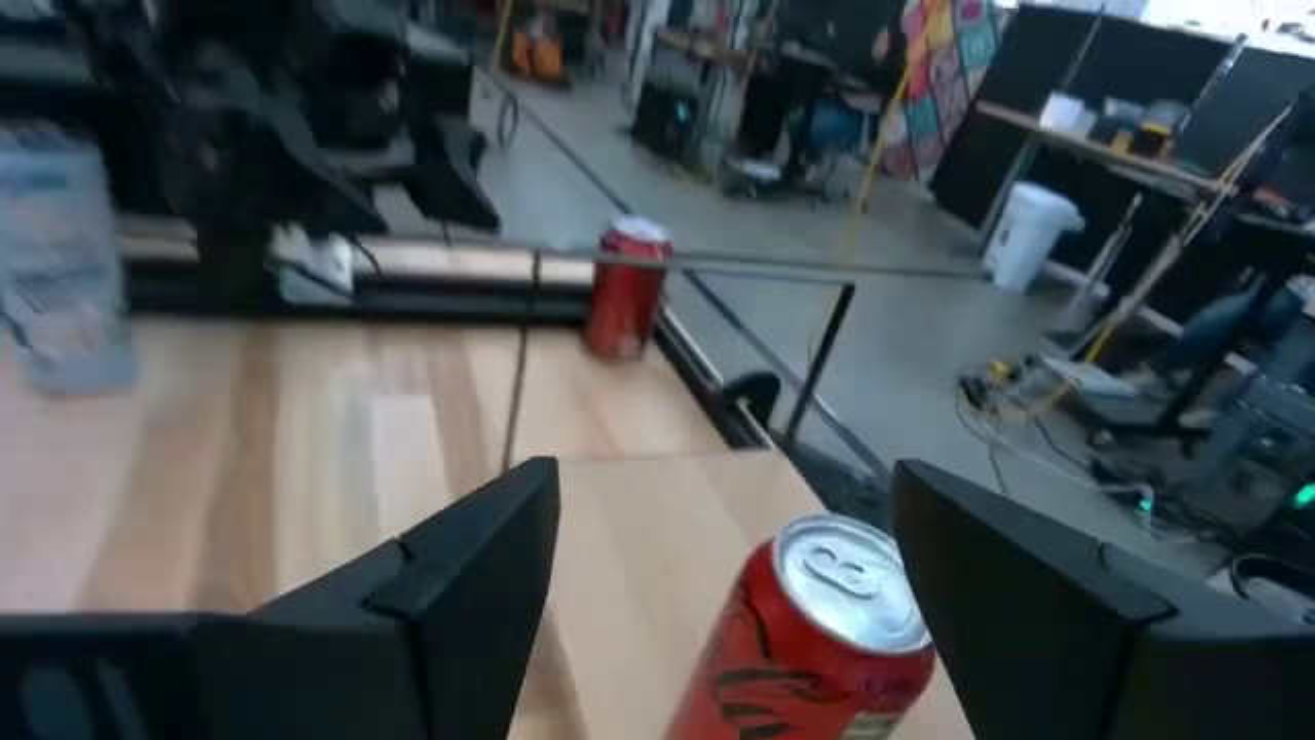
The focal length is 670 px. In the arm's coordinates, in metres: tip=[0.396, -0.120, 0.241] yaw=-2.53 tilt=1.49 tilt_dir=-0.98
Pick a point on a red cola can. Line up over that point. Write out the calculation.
Red cola can: pixel (814, 669)
Where the gripper would land: below the image
Gap right in the image ≈ 0.051 m
Gap up in the image ≈ 0.043 m
Image right, in the arm's axes = (cos(yaw), sin(yaw)) = (cos(-2.53), sin(-2.53)) = (-0.819, -0.574)
Image up, in the arm's axes = (-sin(yaw), cos(yaw)) = (0.574, -0.819)
Move = gap right × image right + gap up × image up = 0.051 × (-0.819, -0.574) + 0.043 × (0.574, -0.819) = (-0.017, -0.064) m
Target = tip + move = (0.396, -0.120) + (-0.017, -0.064) = (0.379, -0.184) m
Distance to move = √((-0.017)² + (-0.064)²) = 0.066 m
Already lined up (within 0.02 m)? 0.066 ≥ 0.02, so no
